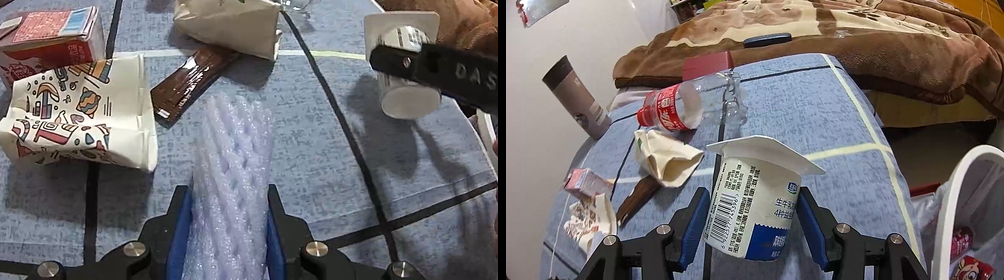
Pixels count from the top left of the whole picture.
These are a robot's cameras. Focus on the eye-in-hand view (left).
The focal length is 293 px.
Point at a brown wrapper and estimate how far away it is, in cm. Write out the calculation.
Location: (193, 82)
Endpoints: (178, 68), (203, 93)
Size in pixels = sqrt((203 - 178)**2 + (93 - 68)**2) = 35 px
Actual size ~ 2.4 cm
Distance = focal length * actual size / size in pixels = 293 * 2.4 / 35 = 20.1 cm
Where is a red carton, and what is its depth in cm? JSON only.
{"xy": [48, 44], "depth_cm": 13.6}
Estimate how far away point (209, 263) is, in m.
0.091
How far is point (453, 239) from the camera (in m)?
0.138
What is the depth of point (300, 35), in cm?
25.0
